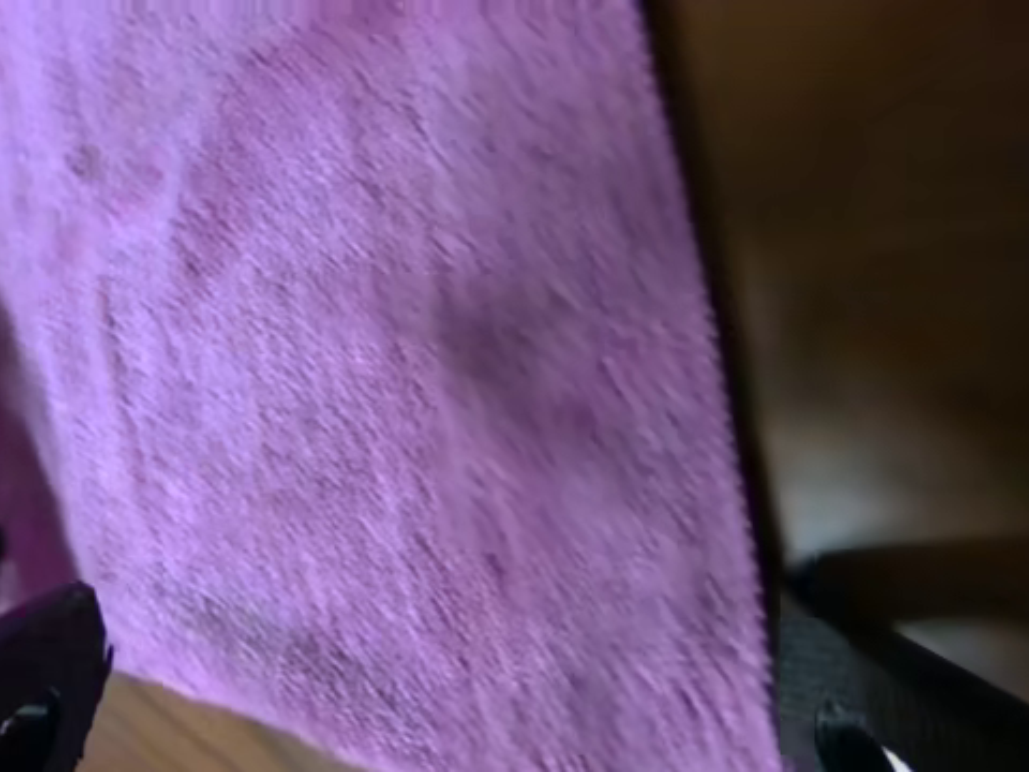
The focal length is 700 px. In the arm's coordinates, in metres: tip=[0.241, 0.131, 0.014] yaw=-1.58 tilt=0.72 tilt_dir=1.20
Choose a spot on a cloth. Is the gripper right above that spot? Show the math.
Cloth: at (331, 404)
Spot straight below the gripper: (532, 570)
Offset right in the image ≈ -0.049 m
Offset up in the image ≈ 0.022 m
Image right, in the arm's axes = (cos(yaw), sin(yaw)) = (cos(-1.58), sin(-1.58)) = (-0.009, -1.000)
Image up, in the arm's axes = (-sin(yaw), cos(yaw)) = (1.000, -0.009)
Move = offset right * image right + offset up * image up = -0.049 * (-0.009, -1.000) + 0.022 * (1.000, -0.009) = (0.022, 0.049) m
Goal = tip + move = (0.241, 0.131) + (0.022, 0.049) = (0.263, 0.180) m
Length of the move = sqrt(0.022^2 + 0.049^2) = 0.054 m
Lined up (within 0.02 m)? 0.054 >= 0.02, so no
